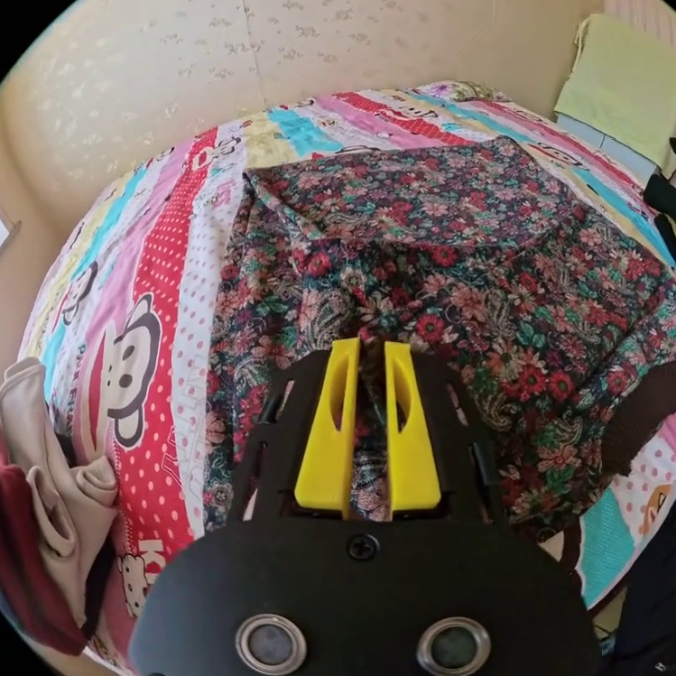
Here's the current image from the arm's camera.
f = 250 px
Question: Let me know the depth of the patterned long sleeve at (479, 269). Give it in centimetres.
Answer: 20 centimetres.

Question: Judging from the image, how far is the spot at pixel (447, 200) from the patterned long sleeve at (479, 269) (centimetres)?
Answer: 16 centimetres.

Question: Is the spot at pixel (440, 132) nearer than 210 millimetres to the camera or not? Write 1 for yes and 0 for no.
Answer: 0

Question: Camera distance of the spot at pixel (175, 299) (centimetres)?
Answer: 28 centimetres.

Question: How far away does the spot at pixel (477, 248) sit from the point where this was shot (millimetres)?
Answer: 221 millimetres.

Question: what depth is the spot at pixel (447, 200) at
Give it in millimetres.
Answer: 298 millimetres.

